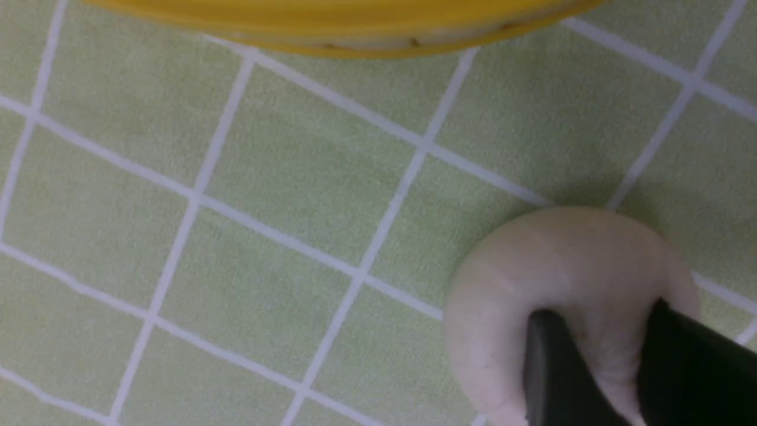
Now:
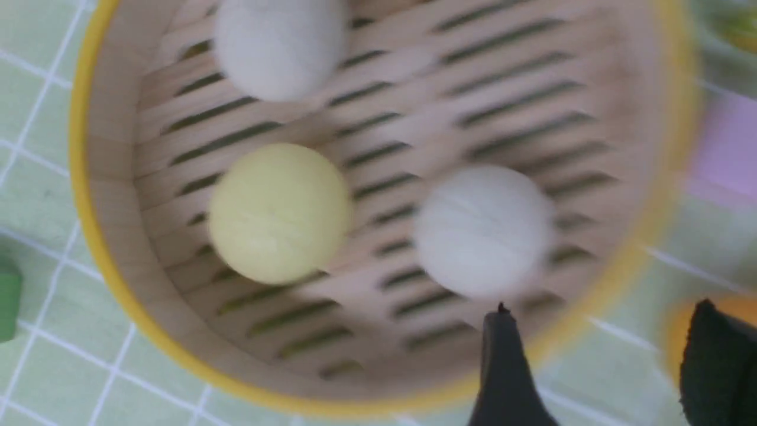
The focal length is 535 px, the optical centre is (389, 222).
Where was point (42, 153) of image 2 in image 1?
out of view
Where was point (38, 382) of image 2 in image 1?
out of view
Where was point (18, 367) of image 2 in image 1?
out of view
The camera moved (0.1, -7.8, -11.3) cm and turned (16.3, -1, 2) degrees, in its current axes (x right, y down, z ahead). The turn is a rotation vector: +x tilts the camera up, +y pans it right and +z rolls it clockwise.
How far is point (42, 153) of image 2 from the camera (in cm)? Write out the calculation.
Match in image 1: out of view, so can't triangulate
Depth by eye: about 26.9 cm
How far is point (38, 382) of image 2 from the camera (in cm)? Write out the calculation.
Match in image 1: out of view, so can't triangulate
Depth by eye: about 27.0 cm
